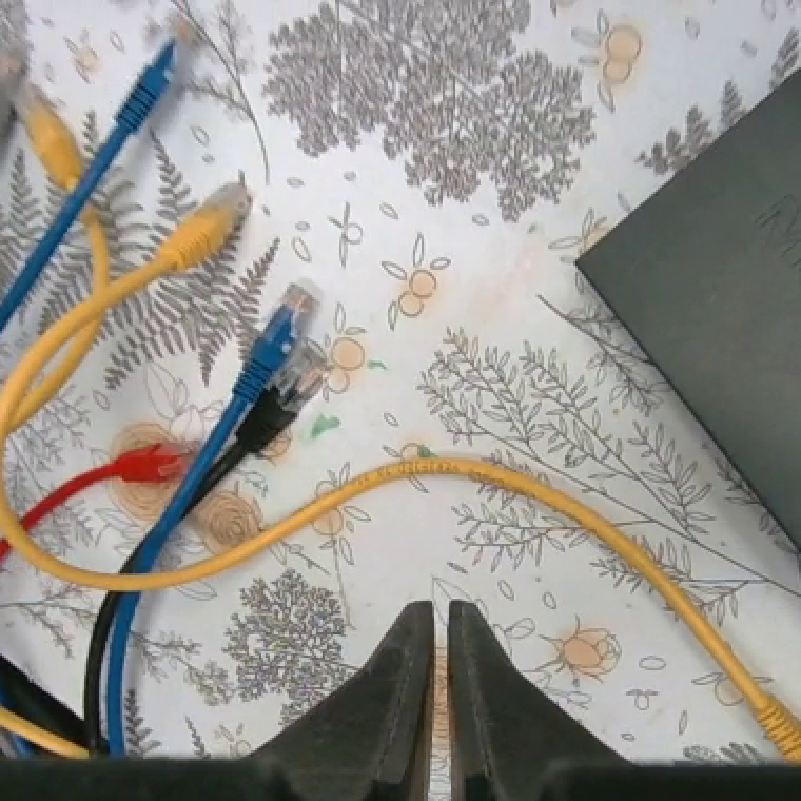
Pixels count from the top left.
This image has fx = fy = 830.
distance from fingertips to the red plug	0.196 m
